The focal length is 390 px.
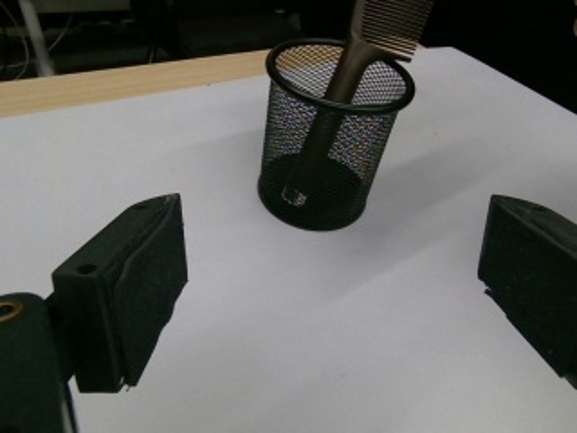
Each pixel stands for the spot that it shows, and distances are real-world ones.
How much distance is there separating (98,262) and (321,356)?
16.1 centimetres

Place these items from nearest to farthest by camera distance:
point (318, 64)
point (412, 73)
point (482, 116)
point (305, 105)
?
1. point (305, 105)
2. point (318, 64)
3. point (482, 116)
4. point (412, 73)

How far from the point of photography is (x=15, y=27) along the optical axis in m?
1.676

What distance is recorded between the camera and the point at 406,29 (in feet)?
0.800

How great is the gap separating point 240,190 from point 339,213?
77mm

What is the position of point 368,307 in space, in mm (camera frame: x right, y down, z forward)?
(49, 55, 234)

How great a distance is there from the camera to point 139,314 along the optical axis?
8.0 centimetres

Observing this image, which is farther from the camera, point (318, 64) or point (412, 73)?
point (412, 73)

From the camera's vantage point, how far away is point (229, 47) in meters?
1.013

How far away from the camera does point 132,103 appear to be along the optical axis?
0.356 metres

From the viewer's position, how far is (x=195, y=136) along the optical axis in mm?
334

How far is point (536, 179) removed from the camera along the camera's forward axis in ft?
1.165

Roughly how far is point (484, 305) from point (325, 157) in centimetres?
14.0

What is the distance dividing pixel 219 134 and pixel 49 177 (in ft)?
0.428

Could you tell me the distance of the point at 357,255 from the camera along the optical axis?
263 millimetres

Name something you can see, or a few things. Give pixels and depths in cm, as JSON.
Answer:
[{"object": "cup", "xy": [363, 157], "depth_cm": 23.5}]

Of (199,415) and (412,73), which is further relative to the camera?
(412,73)

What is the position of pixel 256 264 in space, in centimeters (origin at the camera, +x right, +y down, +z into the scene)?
(-1.9, 3.0, 24.7)
